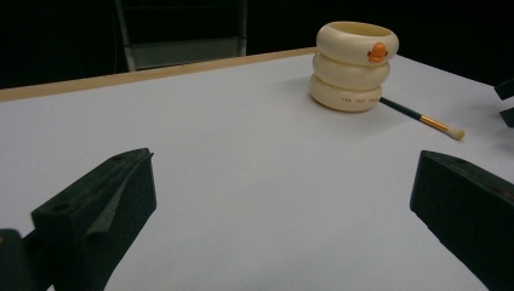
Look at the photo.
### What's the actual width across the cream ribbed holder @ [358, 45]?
About 97 mm

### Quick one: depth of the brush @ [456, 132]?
About 322 mm

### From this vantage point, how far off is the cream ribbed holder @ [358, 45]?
About 305 mm

